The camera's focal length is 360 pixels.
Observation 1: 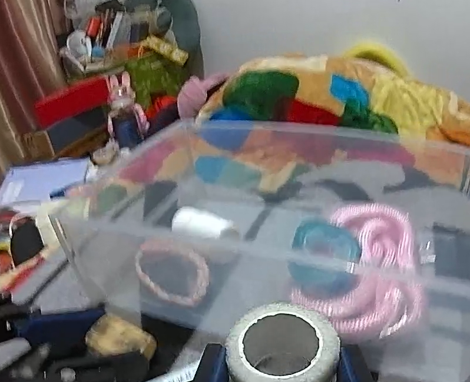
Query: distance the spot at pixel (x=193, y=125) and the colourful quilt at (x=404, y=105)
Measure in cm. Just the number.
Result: 60.3
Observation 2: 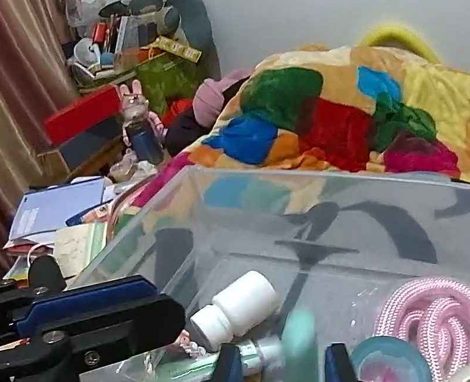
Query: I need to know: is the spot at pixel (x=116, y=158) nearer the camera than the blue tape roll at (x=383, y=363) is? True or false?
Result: false
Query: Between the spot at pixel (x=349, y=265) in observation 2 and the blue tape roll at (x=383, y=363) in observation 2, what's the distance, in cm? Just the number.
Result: 11.7
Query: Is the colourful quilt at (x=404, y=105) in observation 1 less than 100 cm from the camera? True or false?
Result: true
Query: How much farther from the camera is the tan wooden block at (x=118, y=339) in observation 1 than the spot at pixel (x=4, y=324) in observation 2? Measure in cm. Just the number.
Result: 6.6
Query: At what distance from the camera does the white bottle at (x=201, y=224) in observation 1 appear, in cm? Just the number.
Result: 25.8
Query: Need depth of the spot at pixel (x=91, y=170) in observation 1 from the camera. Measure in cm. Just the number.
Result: 93.3
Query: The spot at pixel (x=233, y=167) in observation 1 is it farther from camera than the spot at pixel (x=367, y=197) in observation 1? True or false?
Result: true
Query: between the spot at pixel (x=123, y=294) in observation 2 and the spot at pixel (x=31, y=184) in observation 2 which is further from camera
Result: spot at pixel (x=31, y=184) in observation 2
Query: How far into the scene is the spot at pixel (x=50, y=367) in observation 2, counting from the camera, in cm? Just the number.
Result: 8.2
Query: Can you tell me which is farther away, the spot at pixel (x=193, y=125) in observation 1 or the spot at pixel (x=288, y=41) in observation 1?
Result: spot at pixel (x=288, y=41) in observation 1
